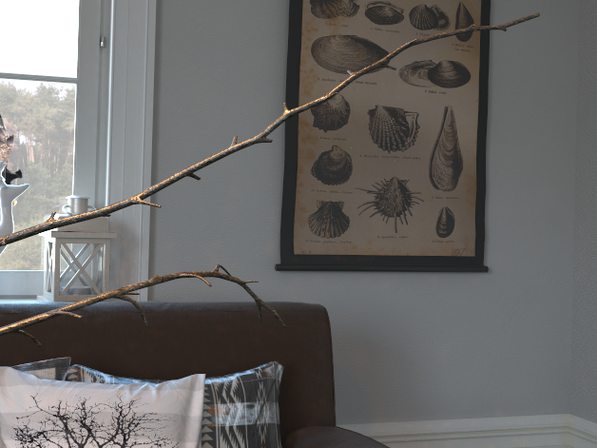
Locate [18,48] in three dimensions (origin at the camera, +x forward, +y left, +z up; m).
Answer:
(2.52, 0.86, 0.54)

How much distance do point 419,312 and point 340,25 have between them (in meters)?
1.02

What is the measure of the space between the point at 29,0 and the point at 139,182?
654 millimetres

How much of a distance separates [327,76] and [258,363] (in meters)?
1.10

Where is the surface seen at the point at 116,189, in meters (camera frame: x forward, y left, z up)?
(2.58, 0.57, 0.11)

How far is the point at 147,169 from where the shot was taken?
259 cm

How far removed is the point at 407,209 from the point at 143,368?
1.25 m

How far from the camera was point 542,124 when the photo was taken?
3.15m

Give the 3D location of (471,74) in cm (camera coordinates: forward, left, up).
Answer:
(300, -60, 52)

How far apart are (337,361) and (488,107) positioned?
41.6 inches

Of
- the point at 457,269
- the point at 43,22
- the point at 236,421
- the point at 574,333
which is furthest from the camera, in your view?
the point at 574,333

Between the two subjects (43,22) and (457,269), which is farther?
(457,269)

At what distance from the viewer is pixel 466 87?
9.81 ft

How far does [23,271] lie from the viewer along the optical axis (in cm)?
254

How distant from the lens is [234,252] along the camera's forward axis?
2738mm

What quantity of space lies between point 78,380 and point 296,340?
57 cm

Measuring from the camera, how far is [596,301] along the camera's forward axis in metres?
3.10

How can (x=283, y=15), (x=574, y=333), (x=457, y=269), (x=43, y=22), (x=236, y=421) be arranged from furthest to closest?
(x=574, y=333) > (x=457, y=269) > (x=283, y=15) > (x=43, y=22) > (x=236, y=421)

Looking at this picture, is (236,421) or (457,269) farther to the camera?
(457,269)

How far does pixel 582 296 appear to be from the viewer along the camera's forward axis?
3.17 meters

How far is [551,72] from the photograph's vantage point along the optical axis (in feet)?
10.4

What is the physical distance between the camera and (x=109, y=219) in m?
2.58

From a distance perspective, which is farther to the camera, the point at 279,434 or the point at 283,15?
the point at 283,15
